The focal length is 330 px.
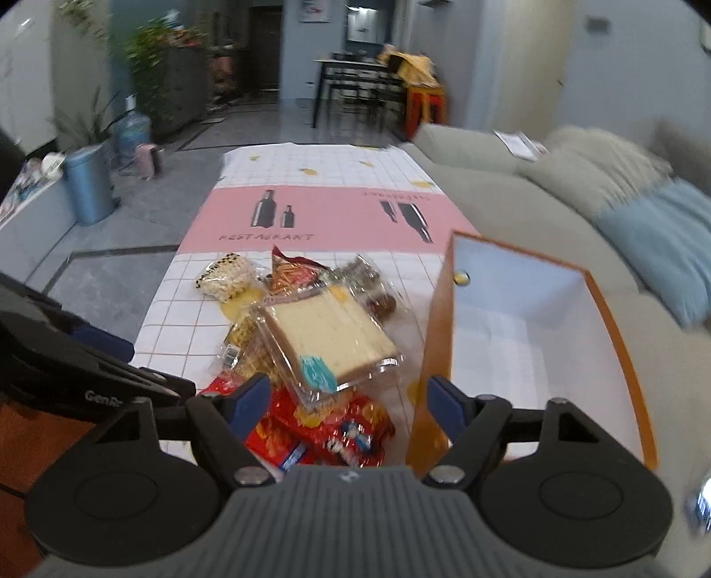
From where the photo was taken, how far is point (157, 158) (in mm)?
1818

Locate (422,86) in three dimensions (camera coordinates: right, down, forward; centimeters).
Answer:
(63.4, -187.3, 245.7)

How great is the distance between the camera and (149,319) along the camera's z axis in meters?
0.402

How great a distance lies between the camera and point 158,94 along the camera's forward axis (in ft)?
7.224

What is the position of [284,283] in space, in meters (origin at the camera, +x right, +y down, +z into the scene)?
(-0.081, -0.019, 0.407)

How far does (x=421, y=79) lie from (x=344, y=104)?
6.384ft

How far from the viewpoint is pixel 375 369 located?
31.8 cm

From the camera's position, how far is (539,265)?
0.401 meters

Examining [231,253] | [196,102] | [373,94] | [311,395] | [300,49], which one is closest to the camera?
[311,395]

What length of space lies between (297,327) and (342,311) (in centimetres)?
5.5

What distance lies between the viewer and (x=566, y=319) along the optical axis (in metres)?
0.419

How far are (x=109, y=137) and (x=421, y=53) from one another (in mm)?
3358

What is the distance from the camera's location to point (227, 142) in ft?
8.348

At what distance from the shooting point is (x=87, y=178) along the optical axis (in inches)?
49.36

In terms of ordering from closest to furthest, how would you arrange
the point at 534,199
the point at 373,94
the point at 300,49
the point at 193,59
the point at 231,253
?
1. the point at 231,253
2. the point at 534,199
3. the point at 193,59
4. the point at 373,94
5. the point at 300,49

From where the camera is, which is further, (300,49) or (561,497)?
(300,49)

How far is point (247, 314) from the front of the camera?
14.69 inches

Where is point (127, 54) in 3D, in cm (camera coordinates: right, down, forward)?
(-182.7, -200.9, 169.1)

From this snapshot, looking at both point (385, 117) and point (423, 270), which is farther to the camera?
point (385, 117)

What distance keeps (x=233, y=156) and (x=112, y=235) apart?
2.858 feet

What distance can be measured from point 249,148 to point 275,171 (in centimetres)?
29.4

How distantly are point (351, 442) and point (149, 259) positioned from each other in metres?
1.240

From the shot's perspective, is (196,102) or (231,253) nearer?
(231,253)
